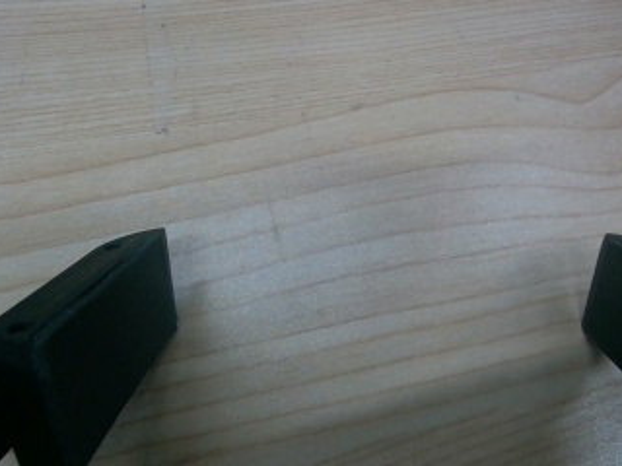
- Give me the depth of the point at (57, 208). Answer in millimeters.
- 116 millimeters.
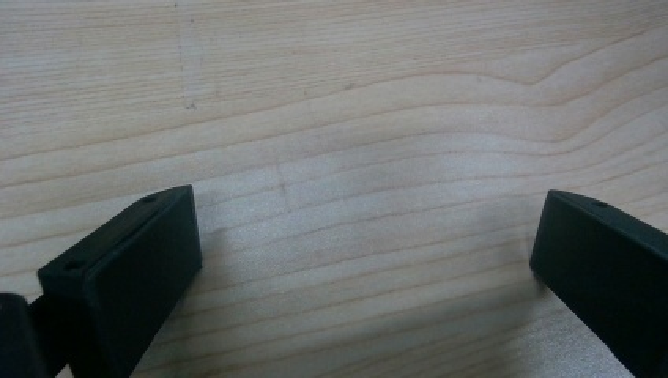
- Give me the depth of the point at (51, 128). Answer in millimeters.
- 117 millimeters.
